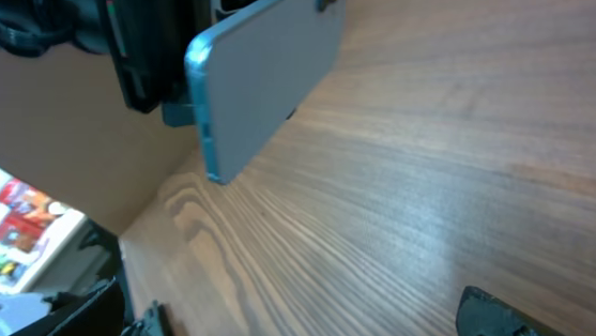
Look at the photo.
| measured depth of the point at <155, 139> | 0.833 m |
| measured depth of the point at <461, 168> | 0.326 m |
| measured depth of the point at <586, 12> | 0.345 m |
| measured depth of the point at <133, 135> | 0.807 m |
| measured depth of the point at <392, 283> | 0.299 m |
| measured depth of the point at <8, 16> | 0.200 m |
